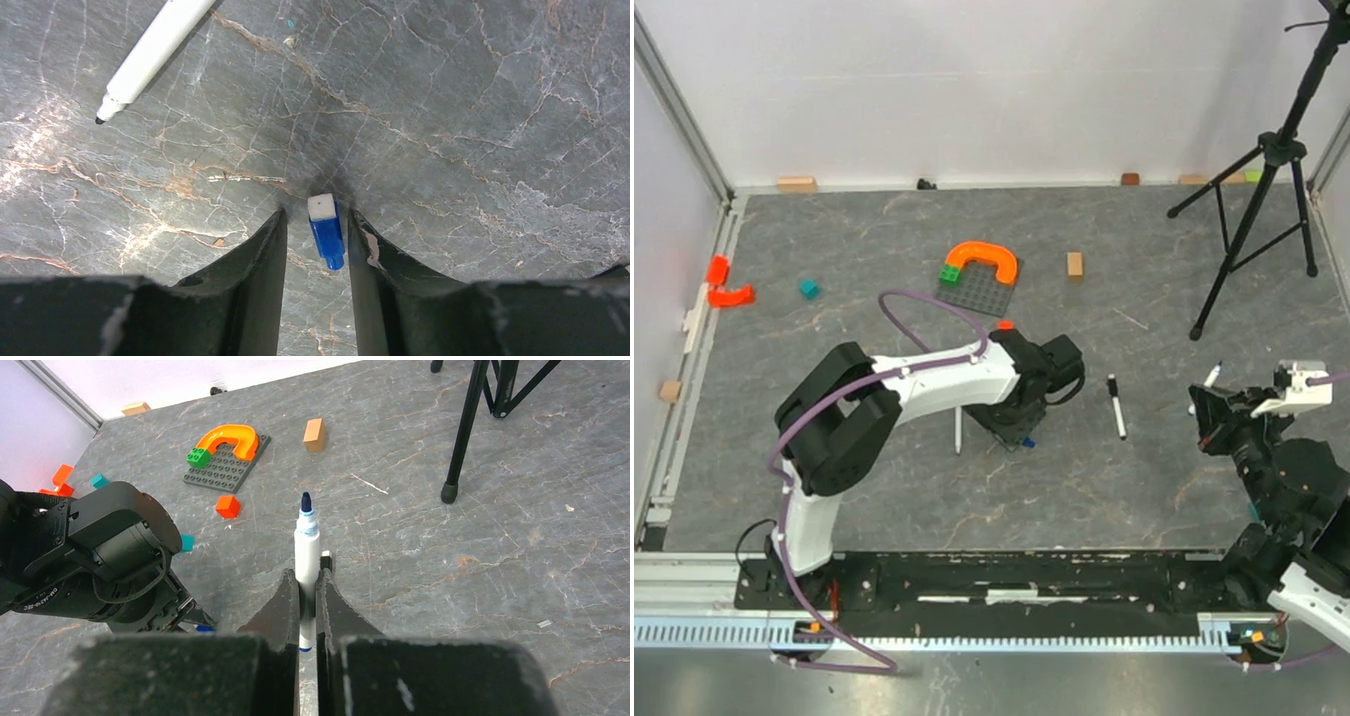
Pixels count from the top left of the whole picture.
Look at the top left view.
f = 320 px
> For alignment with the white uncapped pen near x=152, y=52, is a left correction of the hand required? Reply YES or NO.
YES
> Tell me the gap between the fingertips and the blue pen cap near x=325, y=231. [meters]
0.009
